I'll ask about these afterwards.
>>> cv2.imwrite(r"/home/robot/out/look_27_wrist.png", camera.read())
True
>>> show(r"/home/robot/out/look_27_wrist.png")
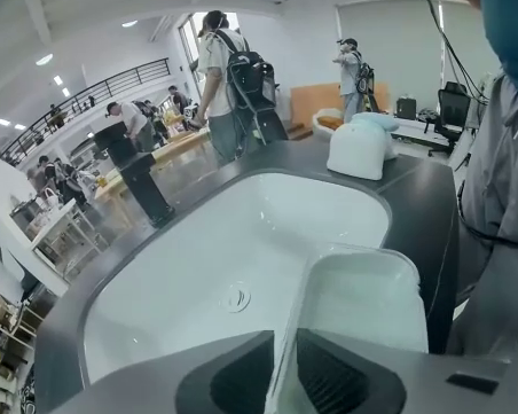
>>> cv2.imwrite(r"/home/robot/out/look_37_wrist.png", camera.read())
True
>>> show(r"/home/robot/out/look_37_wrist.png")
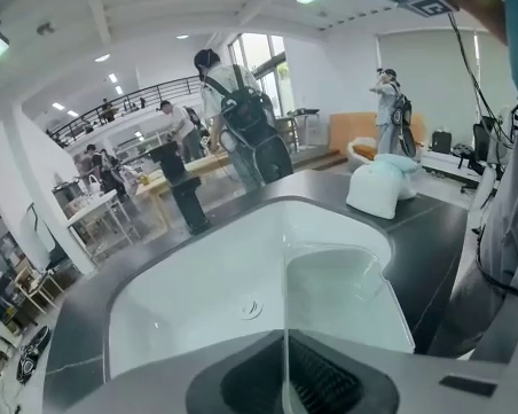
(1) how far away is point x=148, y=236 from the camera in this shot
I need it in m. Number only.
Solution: 2.268
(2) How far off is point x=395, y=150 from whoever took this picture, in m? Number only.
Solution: 1.956
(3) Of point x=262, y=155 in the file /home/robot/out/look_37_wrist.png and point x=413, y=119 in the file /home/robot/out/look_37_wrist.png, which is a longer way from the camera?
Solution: point x=413, y=119 in the file /home/robot/out/look_37_wrist.png
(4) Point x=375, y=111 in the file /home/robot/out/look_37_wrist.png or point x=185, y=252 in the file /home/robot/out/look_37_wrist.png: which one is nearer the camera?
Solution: point x=185, y=252 in the file /home/robot/out/look_37_wrist.png
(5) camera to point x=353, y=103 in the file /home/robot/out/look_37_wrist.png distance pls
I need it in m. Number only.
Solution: 2.982
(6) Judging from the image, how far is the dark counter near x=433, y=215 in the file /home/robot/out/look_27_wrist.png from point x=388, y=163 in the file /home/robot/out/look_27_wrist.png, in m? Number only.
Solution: 0.155
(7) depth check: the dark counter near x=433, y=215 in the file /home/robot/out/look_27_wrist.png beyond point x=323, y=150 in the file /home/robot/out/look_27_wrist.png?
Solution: No.
